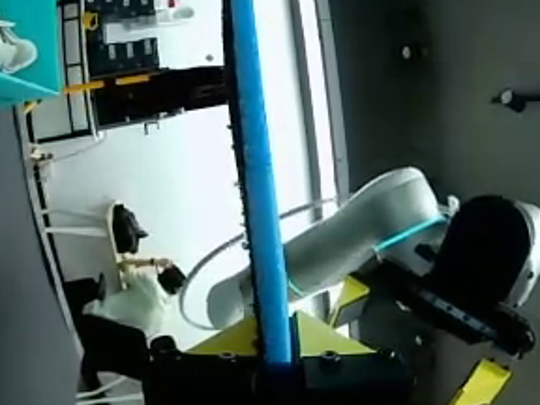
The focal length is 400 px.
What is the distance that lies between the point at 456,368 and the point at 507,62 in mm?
2737

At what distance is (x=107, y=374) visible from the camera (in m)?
3.284

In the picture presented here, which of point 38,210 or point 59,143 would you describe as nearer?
point 38,210

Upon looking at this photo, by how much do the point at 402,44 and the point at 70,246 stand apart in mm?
3302

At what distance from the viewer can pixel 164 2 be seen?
286.2 cm

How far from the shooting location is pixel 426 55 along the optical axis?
2874mm

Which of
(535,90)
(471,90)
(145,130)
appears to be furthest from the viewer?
(145,130)

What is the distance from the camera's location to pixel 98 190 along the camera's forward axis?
300.5 centimetres

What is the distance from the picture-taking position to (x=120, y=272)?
2607 mm

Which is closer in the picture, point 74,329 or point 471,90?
point 74,329

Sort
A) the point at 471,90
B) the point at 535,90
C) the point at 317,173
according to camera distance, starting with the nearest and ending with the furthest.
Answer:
the point at 535,90
the point at 471,90
the point at 317,173

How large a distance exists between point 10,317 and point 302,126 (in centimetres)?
314.2

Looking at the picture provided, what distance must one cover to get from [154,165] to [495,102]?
8.602 ft

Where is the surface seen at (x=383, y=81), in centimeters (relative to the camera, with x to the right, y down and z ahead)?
(98.7, -104.1, 323.1)

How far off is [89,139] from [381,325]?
10.586 feet

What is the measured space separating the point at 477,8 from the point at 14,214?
2.838 meters

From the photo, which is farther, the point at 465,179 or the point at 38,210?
the point at 465,179

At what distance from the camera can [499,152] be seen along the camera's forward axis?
2.396 m

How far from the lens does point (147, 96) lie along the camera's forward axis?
2.381 m

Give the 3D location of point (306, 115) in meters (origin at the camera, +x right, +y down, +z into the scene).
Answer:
(0.324, -0.772, 3.449)

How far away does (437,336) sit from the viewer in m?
3.492

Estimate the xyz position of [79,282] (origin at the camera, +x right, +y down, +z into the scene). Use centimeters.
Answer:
(-138.1, 60.5, 261.8)

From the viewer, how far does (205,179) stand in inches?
128.85
